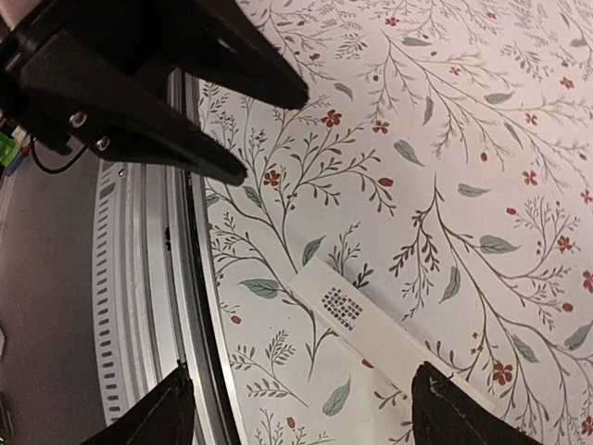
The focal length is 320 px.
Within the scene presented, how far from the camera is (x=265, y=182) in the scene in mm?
270

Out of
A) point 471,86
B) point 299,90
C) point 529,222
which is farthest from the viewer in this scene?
point 471,86

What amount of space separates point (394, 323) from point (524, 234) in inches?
4.61

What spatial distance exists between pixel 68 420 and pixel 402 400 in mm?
345

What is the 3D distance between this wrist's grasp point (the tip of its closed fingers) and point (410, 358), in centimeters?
11.3

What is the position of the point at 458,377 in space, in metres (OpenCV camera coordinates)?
(0.103, 0.101, 0.168)

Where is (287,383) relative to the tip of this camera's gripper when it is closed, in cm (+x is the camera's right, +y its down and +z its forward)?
(-0.8, 6.1, 10.7)

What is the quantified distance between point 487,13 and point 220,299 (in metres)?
0.425

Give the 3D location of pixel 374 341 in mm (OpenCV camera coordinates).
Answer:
(46, 73, 178)

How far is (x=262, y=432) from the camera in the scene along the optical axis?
0.191 metres

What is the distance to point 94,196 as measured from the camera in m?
0.343

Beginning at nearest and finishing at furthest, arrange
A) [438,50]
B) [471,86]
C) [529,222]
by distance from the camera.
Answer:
[529,222] < [471,86] < [438,50]

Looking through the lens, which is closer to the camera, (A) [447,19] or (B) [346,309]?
(B) [346,309]

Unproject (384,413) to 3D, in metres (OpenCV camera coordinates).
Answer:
(0.056, 0.125, 0.174)

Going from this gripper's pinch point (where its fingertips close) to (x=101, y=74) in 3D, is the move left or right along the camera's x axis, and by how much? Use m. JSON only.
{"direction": "left", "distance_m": 0.059}

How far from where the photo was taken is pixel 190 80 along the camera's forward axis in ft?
1.224

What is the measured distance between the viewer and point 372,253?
219 millimetres

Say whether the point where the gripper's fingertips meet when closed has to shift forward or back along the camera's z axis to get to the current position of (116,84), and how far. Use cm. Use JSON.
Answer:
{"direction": "back", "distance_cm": 1.8}

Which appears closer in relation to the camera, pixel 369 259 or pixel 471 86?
pixel 369 259

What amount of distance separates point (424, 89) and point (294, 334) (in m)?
0.237

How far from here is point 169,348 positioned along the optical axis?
23.7cm

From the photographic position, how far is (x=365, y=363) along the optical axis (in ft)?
0.624

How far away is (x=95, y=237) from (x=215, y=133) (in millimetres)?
183

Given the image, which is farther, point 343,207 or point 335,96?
point 335,96

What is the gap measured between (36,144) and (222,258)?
1.893ft

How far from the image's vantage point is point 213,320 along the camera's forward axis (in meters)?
0.237

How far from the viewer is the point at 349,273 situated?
218 millimetres
